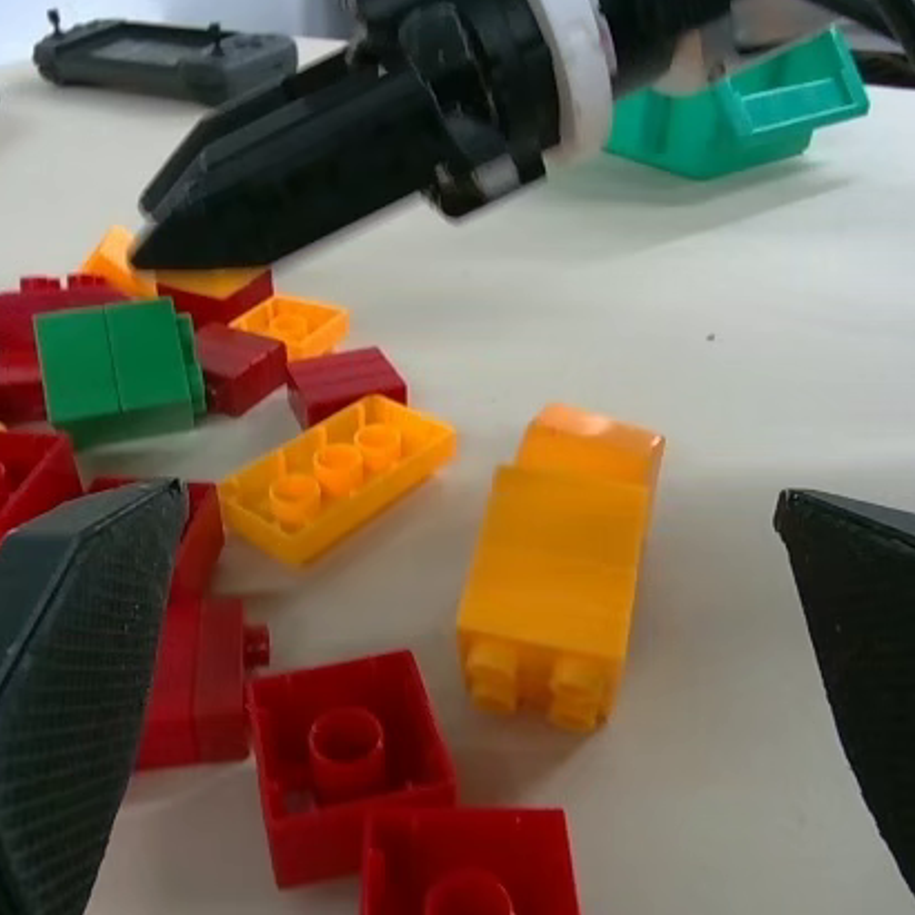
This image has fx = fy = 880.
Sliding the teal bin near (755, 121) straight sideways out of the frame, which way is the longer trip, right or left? left
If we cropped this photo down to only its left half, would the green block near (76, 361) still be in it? yes
